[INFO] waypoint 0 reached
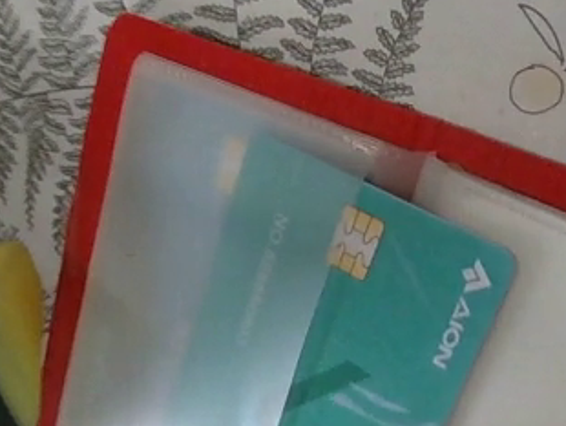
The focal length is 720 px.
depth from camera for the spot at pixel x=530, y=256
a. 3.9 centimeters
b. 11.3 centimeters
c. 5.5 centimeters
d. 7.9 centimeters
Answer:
b
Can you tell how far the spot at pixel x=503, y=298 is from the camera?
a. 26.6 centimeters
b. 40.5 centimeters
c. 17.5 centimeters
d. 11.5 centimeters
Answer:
d
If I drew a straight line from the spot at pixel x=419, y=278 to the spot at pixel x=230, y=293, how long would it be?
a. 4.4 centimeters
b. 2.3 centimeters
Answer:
a
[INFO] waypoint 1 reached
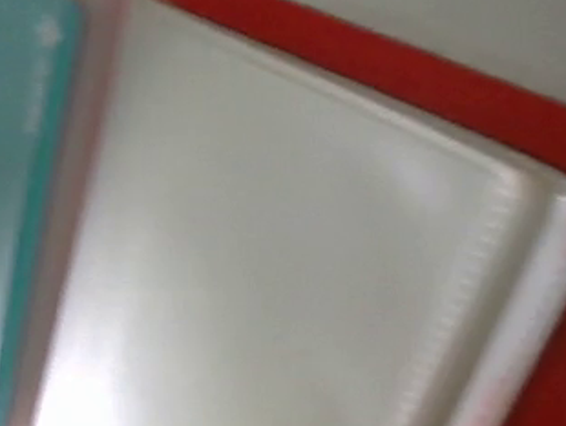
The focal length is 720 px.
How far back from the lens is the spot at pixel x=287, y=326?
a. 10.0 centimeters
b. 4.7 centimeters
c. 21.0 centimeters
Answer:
a
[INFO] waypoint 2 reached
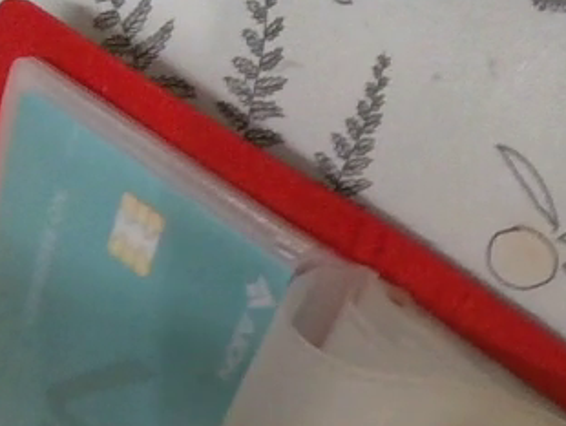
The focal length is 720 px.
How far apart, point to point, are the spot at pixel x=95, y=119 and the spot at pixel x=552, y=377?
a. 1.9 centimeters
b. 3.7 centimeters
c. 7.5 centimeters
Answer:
c
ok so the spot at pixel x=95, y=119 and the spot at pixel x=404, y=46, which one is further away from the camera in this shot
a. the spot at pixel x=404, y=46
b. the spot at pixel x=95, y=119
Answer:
b
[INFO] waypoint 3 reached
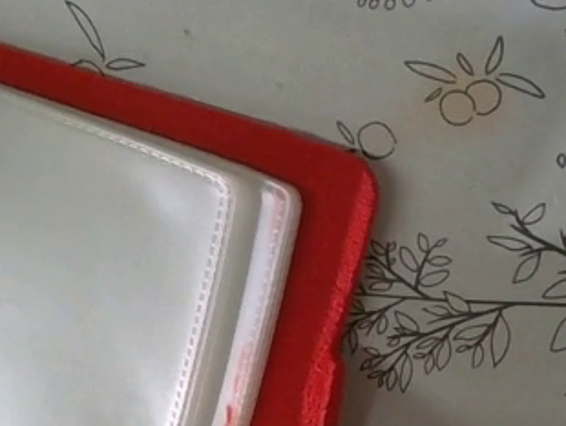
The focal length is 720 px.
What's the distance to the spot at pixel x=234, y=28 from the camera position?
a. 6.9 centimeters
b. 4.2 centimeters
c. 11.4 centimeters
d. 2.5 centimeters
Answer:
c
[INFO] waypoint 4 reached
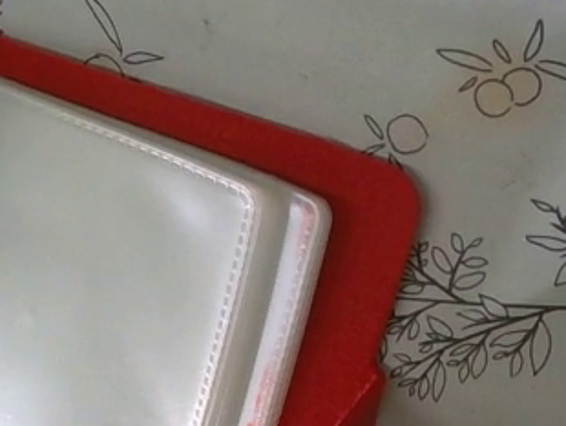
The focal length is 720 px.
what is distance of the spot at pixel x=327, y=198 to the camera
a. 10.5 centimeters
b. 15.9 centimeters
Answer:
a
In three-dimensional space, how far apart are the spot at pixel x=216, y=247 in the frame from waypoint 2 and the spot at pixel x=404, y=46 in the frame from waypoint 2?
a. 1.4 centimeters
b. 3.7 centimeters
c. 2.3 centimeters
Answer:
b
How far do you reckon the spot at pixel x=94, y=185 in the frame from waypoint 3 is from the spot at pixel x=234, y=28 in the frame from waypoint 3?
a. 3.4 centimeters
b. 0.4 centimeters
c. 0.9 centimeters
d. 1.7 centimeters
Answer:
a
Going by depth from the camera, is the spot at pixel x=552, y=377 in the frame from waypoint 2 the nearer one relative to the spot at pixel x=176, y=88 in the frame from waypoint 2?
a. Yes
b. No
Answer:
a
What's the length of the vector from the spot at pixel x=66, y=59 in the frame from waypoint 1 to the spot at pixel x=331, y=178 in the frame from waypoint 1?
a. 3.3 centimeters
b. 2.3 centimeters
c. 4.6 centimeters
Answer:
c
